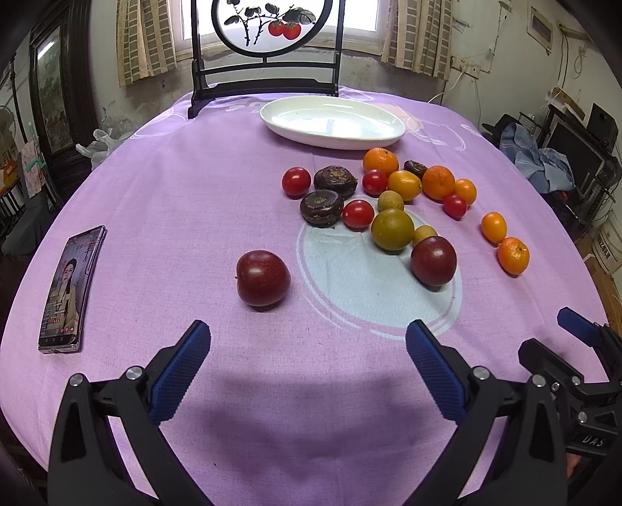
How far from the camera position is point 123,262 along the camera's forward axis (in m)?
0.188

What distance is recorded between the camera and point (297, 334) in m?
0.160

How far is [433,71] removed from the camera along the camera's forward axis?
2.344 ft

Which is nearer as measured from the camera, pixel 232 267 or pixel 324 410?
pixel 324 410

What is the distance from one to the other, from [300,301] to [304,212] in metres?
0.088

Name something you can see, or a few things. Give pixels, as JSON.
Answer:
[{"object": "window", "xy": [350, 15]}]

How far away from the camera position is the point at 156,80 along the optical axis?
0.819 meters

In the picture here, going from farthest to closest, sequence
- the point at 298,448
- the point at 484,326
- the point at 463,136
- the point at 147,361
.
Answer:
the point at 463,136
the point at 484,326
the point at 147,361
the point at 298,448

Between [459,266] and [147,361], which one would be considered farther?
[459,266]

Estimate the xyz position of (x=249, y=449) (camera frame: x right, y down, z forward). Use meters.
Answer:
(-0.035, 0.118, 0.108)

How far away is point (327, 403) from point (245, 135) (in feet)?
1.272

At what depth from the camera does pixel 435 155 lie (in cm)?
35.5

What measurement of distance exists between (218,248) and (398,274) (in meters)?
0.160

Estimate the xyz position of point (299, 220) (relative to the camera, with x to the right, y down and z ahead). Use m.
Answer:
(-0.008, -0.035, 0.233)

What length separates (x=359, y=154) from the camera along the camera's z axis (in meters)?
0.328

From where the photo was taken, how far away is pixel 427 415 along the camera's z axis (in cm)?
12.1

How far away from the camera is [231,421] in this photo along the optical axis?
0.119 meters

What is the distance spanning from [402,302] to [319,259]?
0.257 ft
